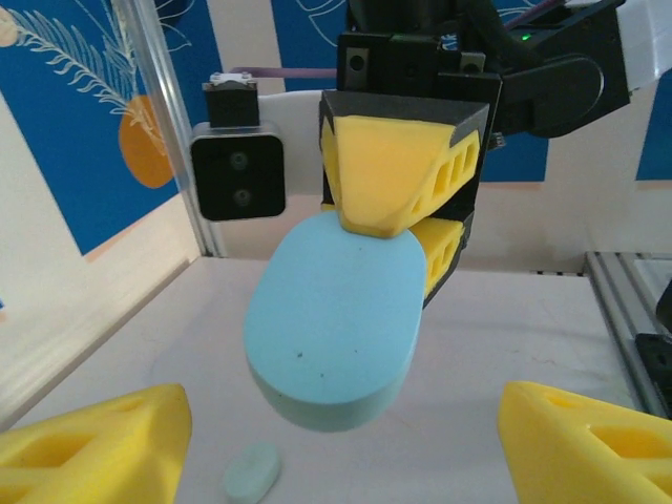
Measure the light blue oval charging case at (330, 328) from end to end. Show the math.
Actual span ≈ 4.7 cm
Opposite edges: (305, 426), (355, 234)
Apparent span = √((355 - 305)² + (426 - 234)²) = 198 px
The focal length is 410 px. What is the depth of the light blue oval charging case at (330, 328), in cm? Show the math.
Distance from the camera = focal length · actual span / apparent span = 410 · 4.7 / 198 = 9.7 cm
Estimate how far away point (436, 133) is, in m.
0.111
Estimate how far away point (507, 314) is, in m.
0.574
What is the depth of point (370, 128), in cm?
11.4
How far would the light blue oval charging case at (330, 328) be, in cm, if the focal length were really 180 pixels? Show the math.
Distance from the camera = focal length · actual span / apparent span = 180 · 4.7 / 198 = 4.3 cm
